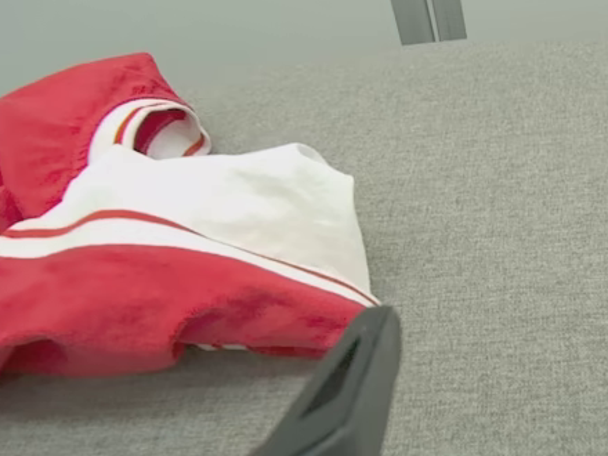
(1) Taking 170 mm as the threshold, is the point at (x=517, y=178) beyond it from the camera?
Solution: Yep
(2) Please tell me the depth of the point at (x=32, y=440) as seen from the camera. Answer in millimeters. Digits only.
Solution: 248
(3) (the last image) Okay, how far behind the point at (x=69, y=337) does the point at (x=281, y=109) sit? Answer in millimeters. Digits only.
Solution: 186
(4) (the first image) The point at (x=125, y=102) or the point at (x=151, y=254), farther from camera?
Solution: point at (x=125, y=102)
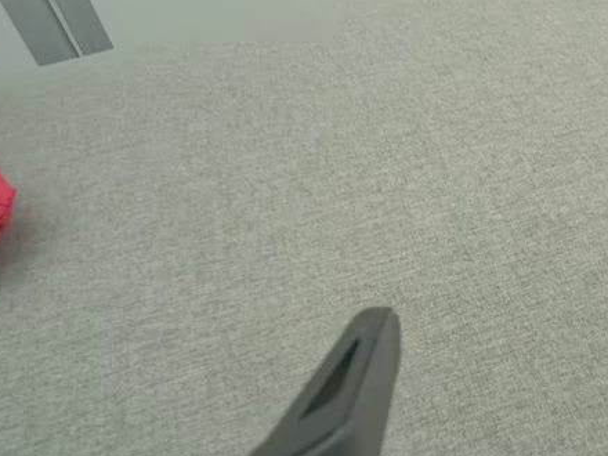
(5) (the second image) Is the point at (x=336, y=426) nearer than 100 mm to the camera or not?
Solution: Yep
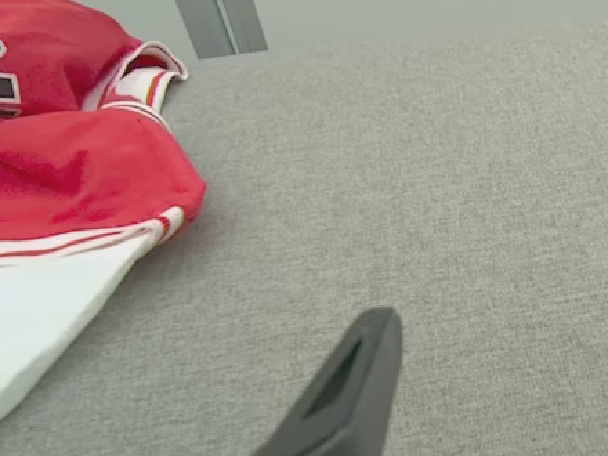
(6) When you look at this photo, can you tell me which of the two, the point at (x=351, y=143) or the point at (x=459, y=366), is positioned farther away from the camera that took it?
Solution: point at (x=351, y=143)
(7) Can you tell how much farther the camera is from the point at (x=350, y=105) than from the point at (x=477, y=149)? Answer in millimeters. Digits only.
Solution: 64
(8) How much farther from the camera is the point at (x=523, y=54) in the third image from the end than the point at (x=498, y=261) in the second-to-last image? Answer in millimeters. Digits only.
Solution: 168
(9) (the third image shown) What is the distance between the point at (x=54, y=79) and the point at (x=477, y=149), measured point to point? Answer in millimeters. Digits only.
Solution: 203
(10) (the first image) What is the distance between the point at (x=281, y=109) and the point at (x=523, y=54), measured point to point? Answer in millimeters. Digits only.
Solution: 144
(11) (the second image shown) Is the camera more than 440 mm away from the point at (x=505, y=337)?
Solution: Nope
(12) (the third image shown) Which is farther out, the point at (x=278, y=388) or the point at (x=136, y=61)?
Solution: point at (x=136, y=61)
